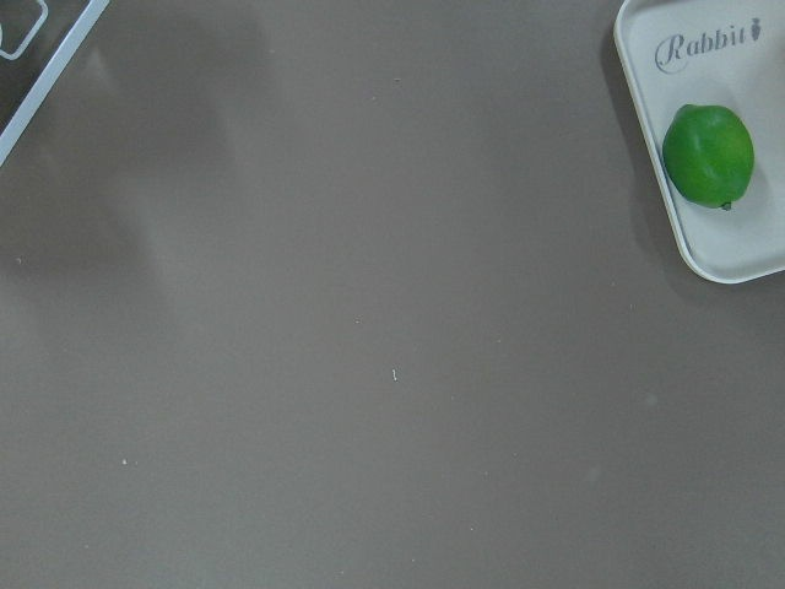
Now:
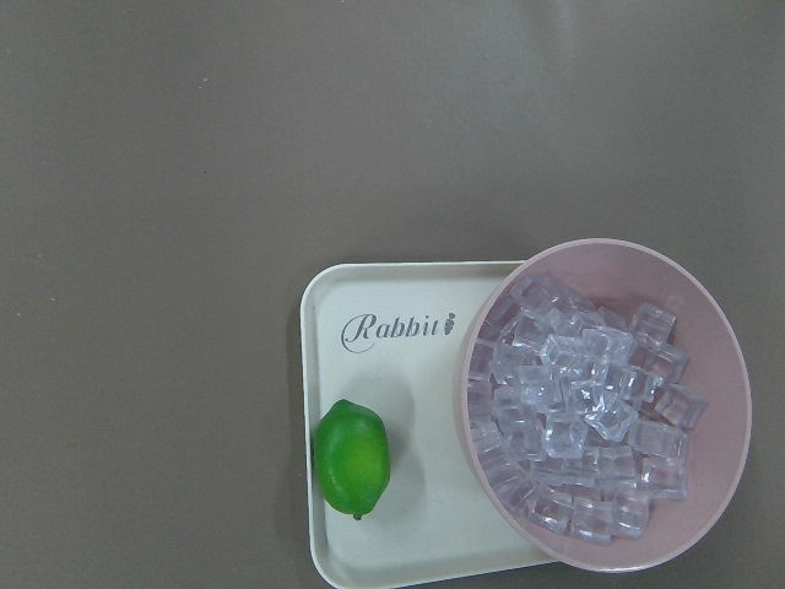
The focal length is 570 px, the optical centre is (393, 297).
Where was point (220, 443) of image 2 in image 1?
[571, 177]
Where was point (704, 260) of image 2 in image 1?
out of view
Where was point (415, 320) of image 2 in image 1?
[721, 33]
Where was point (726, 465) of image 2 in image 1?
out of view
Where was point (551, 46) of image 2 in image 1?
out of view
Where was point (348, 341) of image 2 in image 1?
[663, 64]
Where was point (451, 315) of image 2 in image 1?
[756, 20]
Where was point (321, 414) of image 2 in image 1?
[656, 135]
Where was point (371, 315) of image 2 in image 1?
[678, 36]
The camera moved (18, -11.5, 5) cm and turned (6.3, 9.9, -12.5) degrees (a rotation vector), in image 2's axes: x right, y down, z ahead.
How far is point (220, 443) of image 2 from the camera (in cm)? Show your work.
Same point in image 1: (571, 177)
Lens distortion: small
With the camera's turn undone = (571, 177) rotated by (-6.3, -9.9, 12.5) degrees = (480, 273)
Disparity in x = 480 - 220 = 260 px
Pixels from centre = 480 - 393 = 87 px
Depth = (focal length * move right - pixels from centre * move ahead) / disparity = (570 * 18 - 87 * 5) / 260 = (10260 - 435) / 260 = 9825 / 260 = 37.8 cm
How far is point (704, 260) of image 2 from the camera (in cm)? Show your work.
Same point in image 1: out of view, so can't triangulate
Depth by eye ~ 49.5 cm
